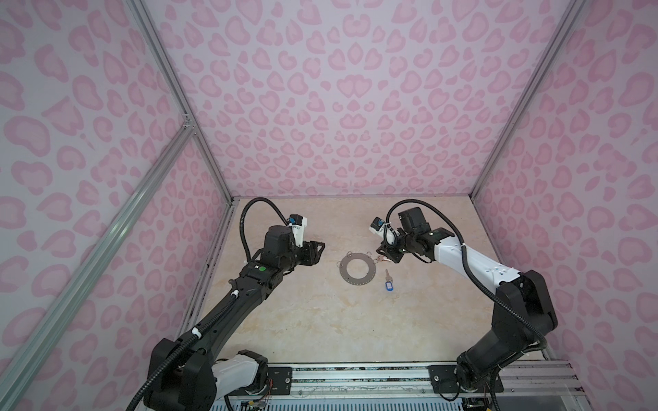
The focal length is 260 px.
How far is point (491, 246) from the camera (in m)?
1.08
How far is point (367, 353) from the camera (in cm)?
80.1
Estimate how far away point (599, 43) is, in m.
0.67
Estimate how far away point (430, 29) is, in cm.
76.6
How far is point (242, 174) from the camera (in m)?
1.16
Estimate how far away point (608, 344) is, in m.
0.67
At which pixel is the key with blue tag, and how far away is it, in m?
(389, 287), 0.929 m
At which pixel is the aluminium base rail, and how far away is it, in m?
(380, 387), 0.737 m
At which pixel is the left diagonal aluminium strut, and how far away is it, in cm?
(186, 130), 90.1 cm
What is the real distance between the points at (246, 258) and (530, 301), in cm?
61.8
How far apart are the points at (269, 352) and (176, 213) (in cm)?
56.8
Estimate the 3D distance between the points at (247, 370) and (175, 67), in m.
0.93
